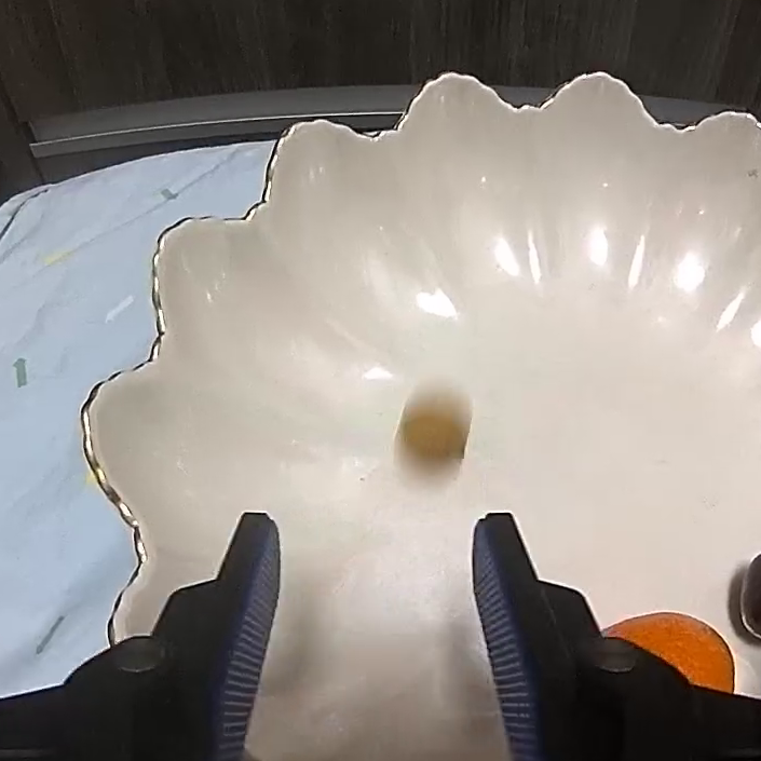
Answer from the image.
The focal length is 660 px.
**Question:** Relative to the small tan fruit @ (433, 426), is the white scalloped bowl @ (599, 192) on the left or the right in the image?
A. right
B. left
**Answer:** A

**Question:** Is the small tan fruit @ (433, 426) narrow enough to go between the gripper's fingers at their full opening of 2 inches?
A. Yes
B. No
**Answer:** A

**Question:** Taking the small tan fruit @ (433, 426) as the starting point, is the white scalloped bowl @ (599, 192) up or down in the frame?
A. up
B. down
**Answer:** A

